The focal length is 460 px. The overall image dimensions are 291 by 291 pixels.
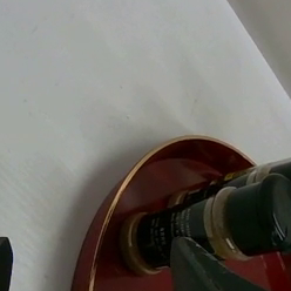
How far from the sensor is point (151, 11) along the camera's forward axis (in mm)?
405

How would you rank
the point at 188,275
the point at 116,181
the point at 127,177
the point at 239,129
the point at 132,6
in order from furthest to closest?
the point at 239,129
the point at 132,6
the point at 116,181
the point at 127,177
the point at 188,275

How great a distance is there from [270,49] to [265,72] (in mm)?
35

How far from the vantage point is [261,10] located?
55.1 centimetres

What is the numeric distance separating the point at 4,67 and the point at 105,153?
3.35 inches

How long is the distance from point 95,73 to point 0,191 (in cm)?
12.2

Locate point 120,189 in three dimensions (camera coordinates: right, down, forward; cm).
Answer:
(-1.5, 2.6, 26.7)

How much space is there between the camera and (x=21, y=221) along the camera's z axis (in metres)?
0.239

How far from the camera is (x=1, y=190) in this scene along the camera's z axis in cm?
23.6

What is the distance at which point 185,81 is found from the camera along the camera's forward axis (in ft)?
1.356

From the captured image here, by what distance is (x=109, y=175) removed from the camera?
0.303m

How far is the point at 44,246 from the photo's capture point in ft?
0.803

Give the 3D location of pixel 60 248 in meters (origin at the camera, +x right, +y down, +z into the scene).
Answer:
(-0.049, 0.058, 0.253)

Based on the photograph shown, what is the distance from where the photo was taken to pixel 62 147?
0.279 m

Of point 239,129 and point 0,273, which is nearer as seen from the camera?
point 0,273

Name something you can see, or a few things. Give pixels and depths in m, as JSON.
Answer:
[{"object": "dark bottles", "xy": [231, 221], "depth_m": 0.233}]

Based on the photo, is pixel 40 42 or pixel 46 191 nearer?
pixel 46 191

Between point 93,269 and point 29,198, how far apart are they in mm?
53
